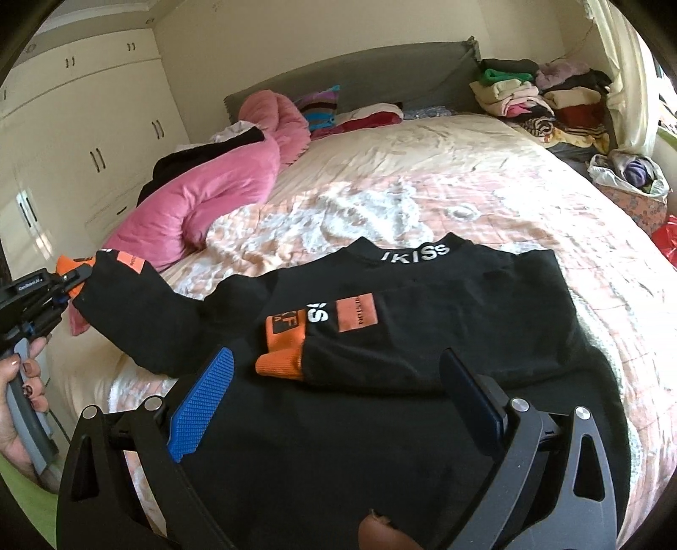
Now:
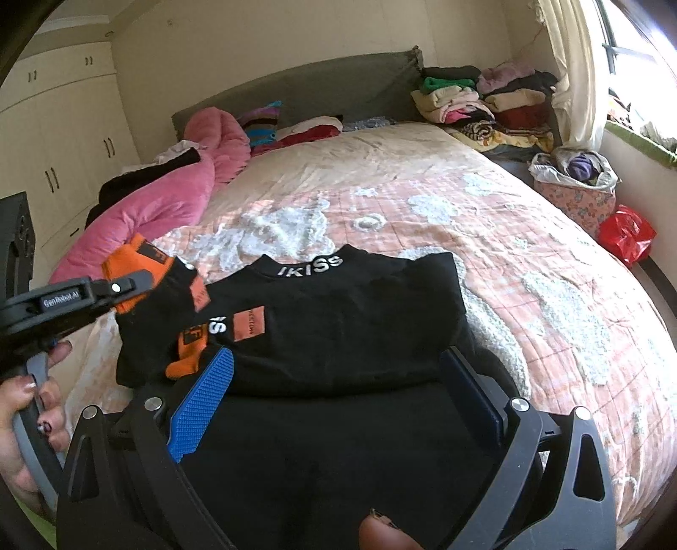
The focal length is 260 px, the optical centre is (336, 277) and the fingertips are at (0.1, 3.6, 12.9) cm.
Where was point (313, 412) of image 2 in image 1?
[441, 412]
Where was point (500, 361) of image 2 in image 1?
[605, 360]
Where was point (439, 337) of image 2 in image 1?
[556, 335]
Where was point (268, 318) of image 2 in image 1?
[380, 307]
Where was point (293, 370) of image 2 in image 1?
[415, 365]
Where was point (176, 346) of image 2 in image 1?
[264, 335]
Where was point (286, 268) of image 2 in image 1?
[389, 254]
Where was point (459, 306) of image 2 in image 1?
[570, 305]
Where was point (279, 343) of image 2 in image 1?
[396, 335]
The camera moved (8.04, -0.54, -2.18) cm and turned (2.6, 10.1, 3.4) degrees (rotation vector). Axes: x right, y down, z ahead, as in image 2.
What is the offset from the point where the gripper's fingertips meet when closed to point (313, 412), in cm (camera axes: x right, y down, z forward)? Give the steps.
Match in image 1: (441, 412)
Lens distortion: too large to triangulate
Depth by eye: about 20.1 cm
Right of the camera: about -1.9 cm
Down from the camera: about 11.5 cm
Offset = (right, down, depth) - fingertips = (-1.9, 11.5, 20.1) - (0.1, 3.6, 12.9) = (-2.0, 7.9, 7.2) cm
Between the fingers? no
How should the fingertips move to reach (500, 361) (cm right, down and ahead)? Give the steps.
Match in image 1: (605, 360)
Lens distortion: too large to triangulate
Depth by eye: about 18.6 cm
Right of the camera: about 14.4 cm
Down from the camera: about 7.3 cm
Offset = (right, down, depth) - fingertips = (14.4, 7.3, 18.6) - (0.1, 3.6, 12.9) = (14.3, 3.7, 5.7) cm
Between the fingers? no
